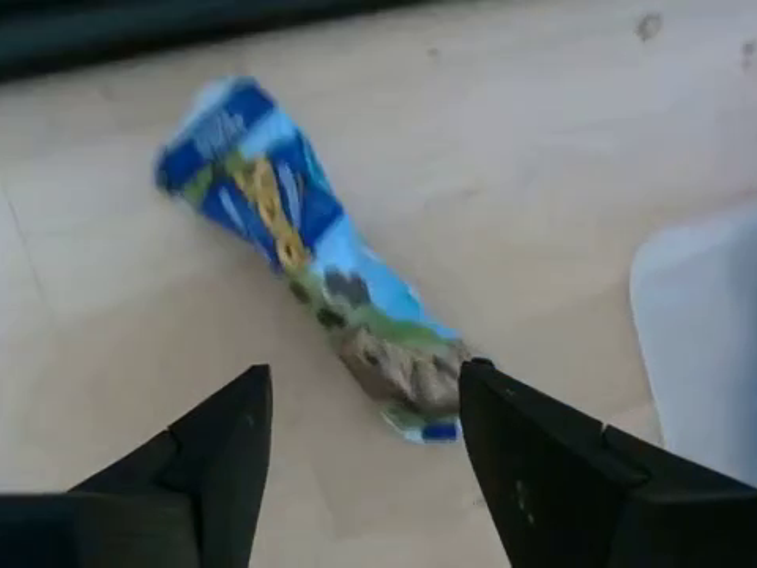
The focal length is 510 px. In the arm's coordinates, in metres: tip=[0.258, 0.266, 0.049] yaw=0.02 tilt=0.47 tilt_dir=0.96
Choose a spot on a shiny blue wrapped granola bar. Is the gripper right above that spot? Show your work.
Shiny blue wrapped granola bar: pixel (308, 256)
Spot straight below the gripper: (298, 353)
Gap right in the image ≈ -0.005 m
Gap up in the image ≈ 0.028 m
Image right, in the arm's axes = (cos(yaw), sin(yaw)) = (cos(0.02), sin(0.02)) = (1.000, 0.020)
Image up, in the arm's axes = (-sin(yaw), cos(yaw)) = (-0.020, 1.000)
Move = gap right × image right + gap up × image up = -0.005 × (1.000, 0.020) + 0.028 × (-0.020, 1.000) = (-0.006, 0.028) m
Goal = tip + move = (0.258, 0.266) + (-0.006, 0.028) = (0.252, 0.294) m
Length of the move = √((-0.006)² + 0.028²) = 0.029 m
Lined up (within 0.02 m)? 0.029 ≥ 0.02, so no
